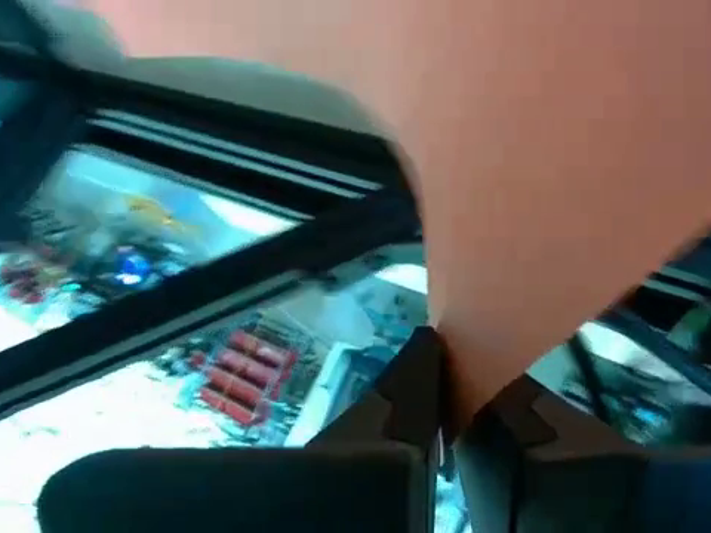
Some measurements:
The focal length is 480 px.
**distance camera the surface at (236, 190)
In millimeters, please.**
263

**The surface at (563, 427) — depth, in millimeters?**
60

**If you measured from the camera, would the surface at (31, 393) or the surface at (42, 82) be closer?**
surface at (31, 393)

